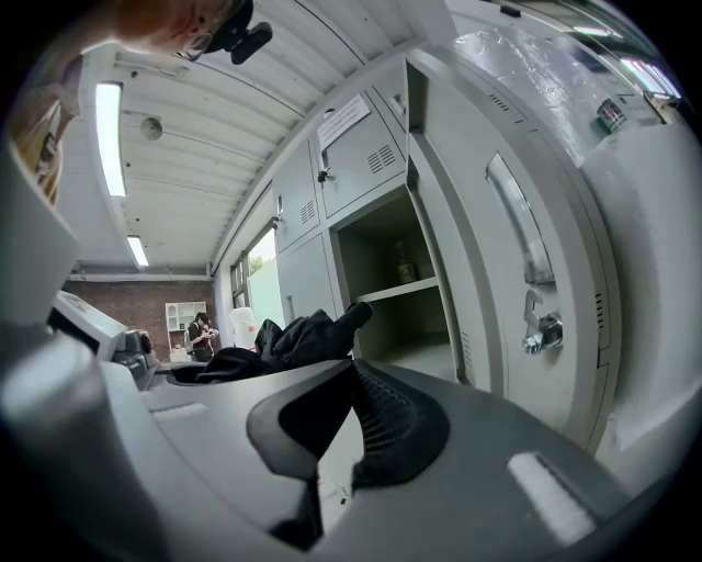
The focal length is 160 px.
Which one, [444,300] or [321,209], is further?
[321,209]

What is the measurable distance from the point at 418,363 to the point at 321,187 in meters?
0.581

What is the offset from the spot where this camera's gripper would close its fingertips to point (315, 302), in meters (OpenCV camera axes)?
(-0.106, 0.019, 0.381)

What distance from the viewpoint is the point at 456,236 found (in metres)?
0.171

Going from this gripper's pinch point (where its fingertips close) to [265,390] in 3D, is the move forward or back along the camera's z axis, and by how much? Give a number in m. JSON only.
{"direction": "back", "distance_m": 0.042}

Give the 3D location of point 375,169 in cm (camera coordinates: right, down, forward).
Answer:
(5.5, -26.6, 36.0)

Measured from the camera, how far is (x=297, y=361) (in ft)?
0.439

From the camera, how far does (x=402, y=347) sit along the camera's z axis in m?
0.560

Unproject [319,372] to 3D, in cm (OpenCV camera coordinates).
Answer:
(-1.9, 5.3, 8.6)

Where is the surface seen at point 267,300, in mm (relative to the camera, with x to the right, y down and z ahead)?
(-1301, 329, 2333)

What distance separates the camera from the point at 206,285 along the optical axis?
3528 millimetres

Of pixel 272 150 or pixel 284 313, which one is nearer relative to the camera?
pixel 284 313

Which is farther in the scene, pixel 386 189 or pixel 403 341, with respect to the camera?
pixel 403 341

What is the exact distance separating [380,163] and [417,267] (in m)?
0.438

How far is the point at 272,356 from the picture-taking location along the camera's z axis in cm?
13.3

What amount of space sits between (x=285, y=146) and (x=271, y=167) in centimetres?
28.5

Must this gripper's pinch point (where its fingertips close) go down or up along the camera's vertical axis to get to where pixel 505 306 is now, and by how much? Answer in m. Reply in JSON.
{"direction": "up", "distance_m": 0.027}

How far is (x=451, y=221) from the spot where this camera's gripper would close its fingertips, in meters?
0.183

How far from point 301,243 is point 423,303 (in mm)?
536

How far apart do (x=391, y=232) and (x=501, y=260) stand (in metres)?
0.504

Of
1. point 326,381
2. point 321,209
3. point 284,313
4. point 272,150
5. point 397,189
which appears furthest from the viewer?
point 272,150

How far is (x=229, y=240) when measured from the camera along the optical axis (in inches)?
103.15

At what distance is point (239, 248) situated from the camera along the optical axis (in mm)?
2795

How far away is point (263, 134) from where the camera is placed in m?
1.223

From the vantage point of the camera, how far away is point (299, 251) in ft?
1.758

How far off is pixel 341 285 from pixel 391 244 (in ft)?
1.280

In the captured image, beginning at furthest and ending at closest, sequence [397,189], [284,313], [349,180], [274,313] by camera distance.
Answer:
[274,313]
[284,313]
[349,180]
[397,189]
